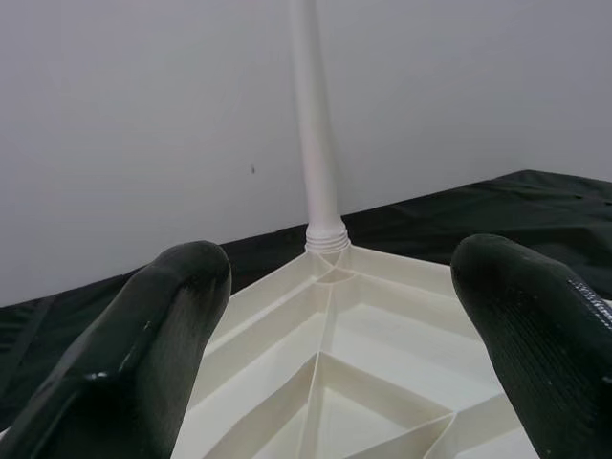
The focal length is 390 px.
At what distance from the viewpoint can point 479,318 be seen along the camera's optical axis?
90 mm

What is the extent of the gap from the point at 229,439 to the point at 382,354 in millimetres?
134

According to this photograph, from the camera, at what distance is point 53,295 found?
518 mm

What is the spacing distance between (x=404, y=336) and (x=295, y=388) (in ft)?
0.379

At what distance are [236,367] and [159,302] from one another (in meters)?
0.248

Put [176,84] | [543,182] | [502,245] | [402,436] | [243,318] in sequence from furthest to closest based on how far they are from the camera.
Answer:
[543,182] > [176,84] > [243,318] > [402,436] > [502,245]

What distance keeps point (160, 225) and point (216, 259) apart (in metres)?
0.494

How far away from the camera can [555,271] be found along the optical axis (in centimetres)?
7.2

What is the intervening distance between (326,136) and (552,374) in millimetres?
381

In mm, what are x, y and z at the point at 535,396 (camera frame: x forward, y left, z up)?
(70, -41, -30)

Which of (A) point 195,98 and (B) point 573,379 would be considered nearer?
(B) point 573,379

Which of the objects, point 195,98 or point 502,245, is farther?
point 195,98

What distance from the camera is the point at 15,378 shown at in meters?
0.358

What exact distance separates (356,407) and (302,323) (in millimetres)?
107

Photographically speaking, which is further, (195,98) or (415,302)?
(195,98)

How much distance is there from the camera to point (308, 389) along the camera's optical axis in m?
0.259

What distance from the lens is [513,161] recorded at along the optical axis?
81.9cm

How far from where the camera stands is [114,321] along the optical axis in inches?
2.41

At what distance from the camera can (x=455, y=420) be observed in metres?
0.223

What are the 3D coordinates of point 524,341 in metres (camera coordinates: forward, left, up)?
(0.072, -0.040, -0.021)

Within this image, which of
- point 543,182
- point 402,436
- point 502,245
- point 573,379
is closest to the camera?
point 573,379

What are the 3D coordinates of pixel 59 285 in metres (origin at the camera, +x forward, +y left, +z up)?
(0.520, 0.343, -0.075)

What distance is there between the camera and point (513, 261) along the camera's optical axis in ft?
0.259
